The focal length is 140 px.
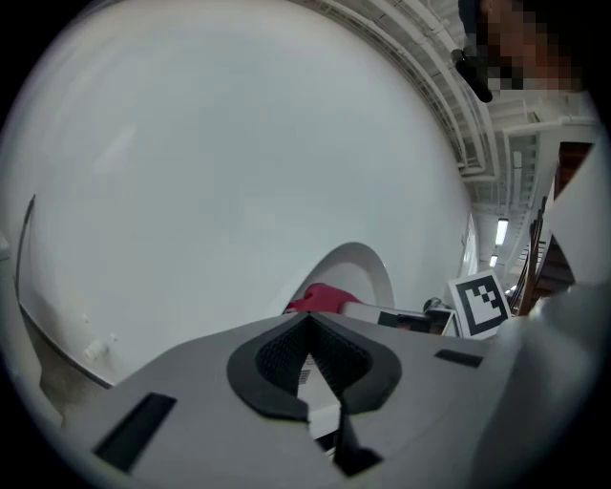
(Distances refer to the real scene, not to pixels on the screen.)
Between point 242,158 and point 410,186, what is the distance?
27.42 inches

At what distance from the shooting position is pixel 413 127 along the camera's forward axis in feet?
2.138

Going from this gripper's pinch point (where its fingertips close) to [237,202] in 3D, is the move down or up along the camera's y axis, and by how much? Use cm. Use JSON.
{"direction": "up", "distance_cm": 12.4}

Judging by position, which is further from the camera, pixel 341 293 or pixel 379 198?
pixel 379 198

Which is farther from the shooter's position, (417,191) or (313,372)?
(417,191)

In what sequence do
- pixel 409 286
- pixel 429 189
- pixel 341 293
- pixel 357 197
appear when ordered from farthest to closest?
pixel 429 189
pixel 409 286
pixel 357 197
pixel 341 293

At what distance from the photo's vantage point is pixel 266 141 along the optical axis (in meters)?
0.256

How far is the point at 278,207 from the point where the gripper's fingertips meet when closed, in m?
0.209

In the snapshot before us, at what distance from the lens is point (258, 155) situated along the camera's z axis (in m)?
0.249

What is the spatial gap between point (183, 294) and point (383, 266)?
0.416 metres

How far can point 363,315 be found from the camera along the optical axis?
14.8 cm

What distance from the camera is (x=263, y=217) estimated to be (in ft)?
0.828

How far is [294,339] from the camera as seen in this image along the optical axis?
8.2cm

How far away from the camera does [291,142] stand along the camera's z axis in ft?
0.924

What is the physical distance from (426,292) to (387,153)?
821 mm

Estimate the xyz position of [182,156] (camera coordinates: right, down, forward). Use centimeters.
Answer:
(-21.2, -15.2, 18.1)

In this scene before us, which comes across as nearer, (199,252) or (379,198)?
(199,252)

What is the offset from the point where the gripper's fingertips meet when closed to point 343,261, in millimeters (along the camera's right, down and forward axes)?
(73, -15, 192)

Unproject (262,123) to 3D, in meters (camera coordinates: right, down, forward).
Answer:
(-0.092, -0.255, 0.247)

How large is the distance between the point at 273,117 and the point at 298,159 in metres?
0.115

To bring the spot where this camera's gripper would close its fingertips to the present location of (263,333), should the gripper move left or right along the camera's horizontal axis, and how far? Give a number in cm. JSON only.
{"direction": "left", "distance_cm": 3.1}

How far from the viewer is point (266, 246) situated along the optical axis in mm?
255

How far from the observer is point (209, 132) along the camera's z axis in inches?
7.89

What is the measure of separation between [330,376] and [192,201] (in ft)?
0.940

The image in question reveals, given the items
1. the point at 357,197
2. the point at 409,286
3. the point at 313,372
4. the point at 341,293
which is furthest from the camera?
the point at 409,286

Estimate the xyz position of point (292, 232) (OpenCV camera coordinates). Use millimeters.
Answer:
(-25, -22, 283)

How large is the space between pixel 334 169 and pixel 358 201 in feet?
0.367
